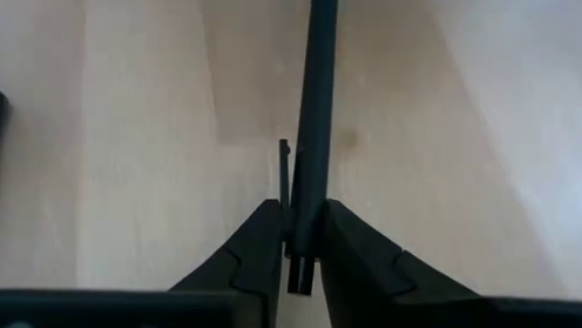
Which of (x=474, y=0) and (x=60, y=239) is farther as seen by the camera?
(x=474, y=0)

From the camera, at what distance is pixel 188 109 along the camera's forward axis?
0.128 metres

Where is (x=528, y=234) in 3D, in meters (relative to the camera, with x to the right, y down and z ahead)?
(0.071, 0.021, 0.120)

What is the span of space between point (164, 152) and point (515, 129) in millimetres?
118

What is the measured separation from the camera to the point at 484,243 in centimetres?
11.7

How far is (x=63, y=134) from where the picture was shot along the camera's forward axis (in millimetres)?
121

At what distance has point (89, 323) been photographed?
3.4cm

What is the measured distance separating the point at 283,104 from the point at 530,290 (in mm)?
92

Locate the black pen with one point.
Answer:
[315,91]

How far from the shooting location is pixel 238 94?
0.431 feet

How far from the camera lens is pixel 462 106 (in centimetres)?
13.6

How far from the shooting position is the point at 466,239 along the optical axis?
4.63 inches

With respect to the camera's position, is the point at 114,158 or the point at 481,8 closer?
the point at 114,158

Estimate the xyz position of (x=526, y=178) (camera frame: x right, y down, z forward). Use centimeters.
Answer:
(7.5, 0.4, 12.7)

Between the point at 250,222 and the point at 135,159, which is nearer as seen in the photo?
the point at 250,222

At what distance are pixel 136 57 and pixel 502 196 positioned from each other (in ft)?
0.436

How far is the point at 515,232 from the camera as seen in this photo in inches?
4.72

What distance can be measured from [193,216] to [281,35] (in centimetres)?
7.5
